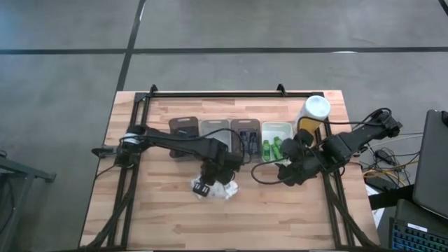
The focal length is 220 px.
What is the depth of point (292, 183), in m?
0.699
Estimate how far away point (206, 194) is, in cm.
76.9
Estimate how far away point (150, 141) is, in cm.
65.5
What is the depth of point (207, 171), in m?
0.782
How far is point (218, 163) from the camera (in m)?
0.715
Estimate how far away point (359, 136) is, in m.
0.588
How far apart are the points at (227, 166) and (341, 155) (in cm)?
34.5
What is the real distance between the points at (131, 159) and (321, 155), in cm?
71.4
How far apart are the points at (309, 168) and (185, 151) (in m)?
0.357
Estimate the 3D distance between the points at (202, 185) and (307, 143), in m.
0.385
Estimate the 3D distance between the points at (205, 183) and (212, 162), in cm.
14.7
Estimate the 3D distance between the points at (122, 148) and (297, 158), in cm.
54.3
